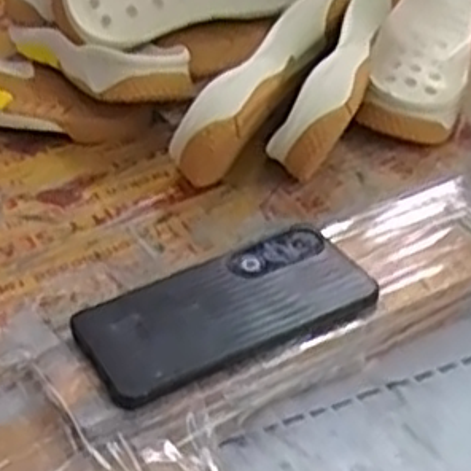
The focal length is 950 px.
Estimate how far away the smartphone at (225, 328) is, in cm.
55.6
